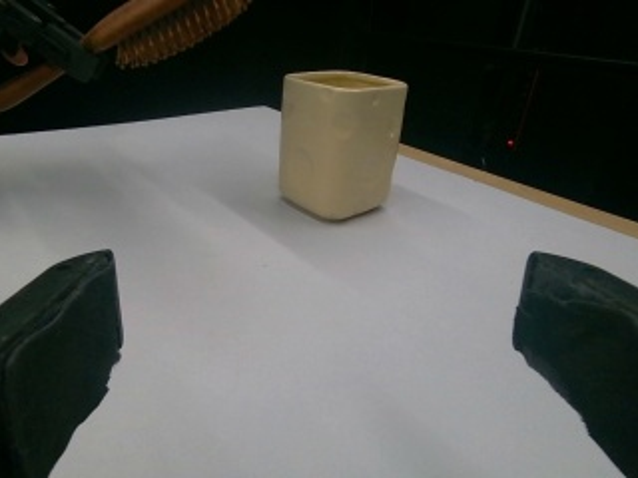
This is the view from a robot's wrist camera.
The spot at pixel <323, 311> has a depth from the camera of 26.5 centimetres.
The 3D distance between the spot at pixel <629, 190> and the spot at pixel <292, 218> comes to 158.9 centimetres.
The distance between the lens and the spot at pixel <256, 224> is 35.7 centimetres.
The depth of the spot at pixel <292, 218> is 37.3 centimetres.
